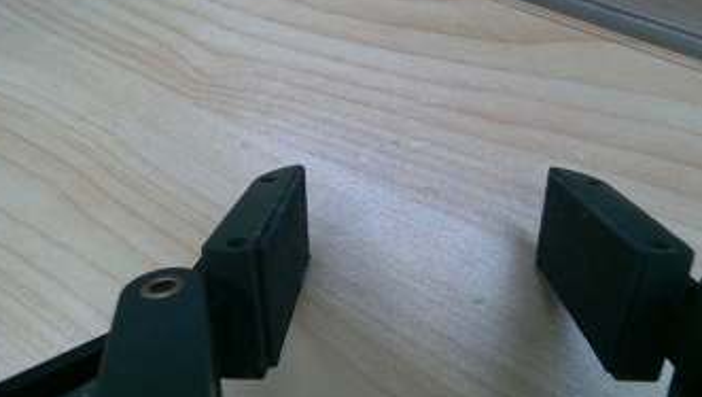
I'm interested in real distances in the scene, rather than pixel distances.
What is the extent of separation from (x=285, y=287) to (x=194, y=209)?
5.0 cm

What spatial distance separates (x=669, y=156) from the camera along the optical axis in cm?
11.7

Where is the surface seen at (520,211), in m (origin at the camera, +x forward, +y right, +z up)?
(0.112, 0.042, -0.003)

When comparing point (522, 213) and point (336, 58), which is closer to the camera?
point (522, 213)

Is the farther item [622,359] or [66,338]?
[66,338]

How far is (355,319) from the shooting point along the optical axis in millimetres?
103

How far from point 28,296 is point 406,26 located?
0.404 ft

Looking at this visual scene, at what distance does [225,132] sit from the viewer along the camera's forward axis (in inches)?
5.07

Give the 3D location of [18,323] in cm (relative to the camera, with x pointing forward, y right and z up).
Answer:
(10.8, -7.3, -2.7)

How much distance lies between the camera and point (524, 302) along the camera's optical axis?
0.10 meters

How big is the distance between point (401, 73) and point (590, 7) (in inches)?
2.67

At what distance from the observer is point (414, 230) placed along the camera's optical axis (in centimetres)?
11.2

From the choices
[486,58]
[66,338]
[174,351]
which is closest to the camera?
[174,351]

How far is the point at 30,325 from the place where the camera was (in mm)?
107

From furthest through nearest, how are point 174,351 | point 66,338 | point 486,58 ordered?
point 486,58
point 66,338
point 174,351

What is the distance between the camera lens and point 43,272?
0.371ft

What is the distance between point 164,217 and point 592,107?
0.12 m

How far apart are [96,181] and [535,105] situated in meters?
0.12

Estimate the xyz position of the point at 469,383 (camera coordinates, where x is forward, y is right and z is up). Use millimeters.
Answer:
(95, 25, -38)

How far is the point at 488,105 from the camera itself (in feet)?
0.42

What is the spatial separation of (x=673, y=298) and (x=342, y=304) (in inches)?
2.52

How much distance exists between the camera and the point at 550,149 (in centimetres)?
12.0

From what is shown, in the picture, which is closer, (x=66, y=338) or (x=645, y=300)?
(x=645, y=300)
